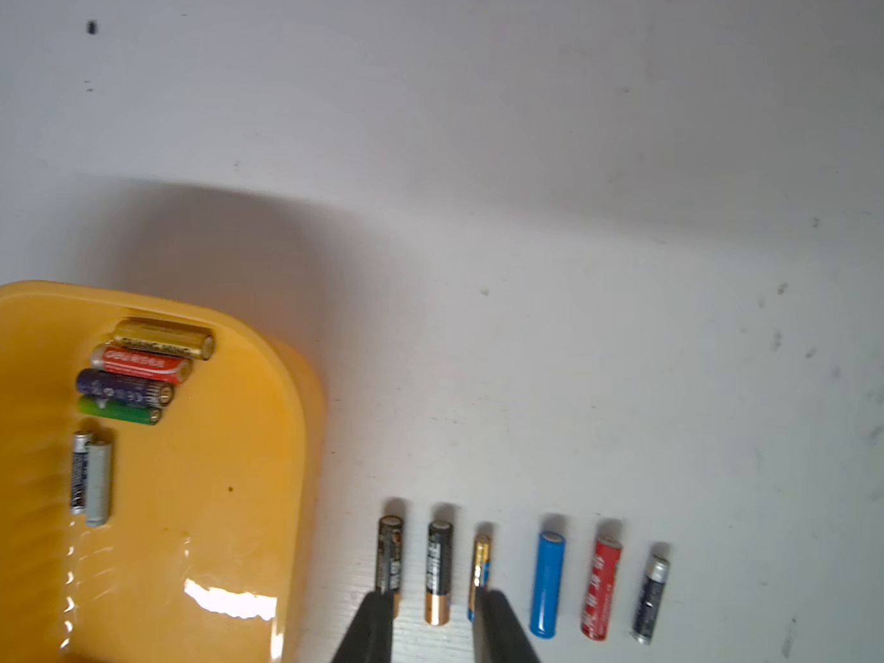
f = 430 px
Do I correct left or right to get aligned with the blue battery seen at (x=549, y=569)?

right

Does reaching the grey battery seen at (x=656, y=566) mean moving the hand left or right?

right

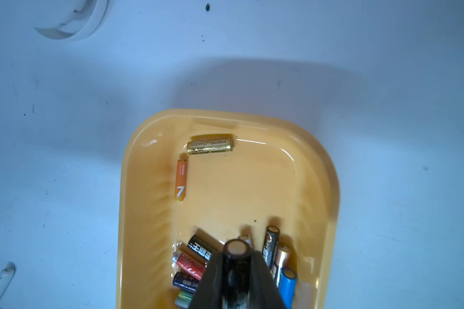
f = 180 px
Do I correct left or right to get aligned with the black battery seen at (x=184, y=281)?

left

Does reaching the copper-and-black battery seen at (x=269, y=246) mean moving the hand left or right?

right

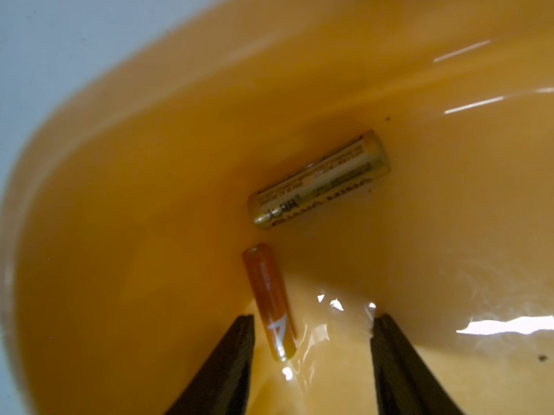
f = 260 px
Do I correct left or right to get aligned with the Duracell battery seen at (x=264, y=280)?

left

